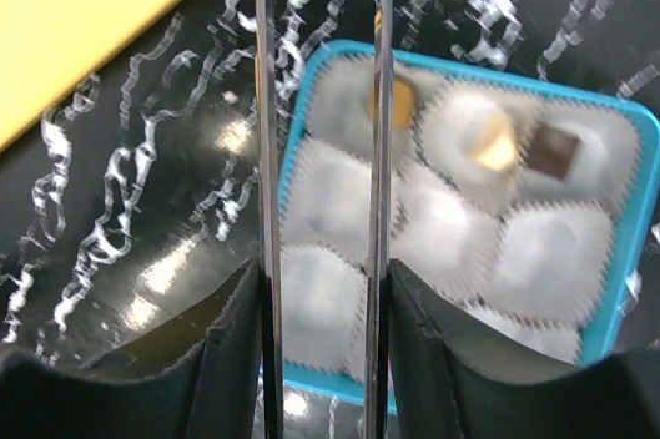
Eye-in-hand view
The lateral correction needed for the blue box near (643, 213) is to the right.
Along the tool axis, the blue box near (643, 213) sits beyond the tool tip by 7 cm.
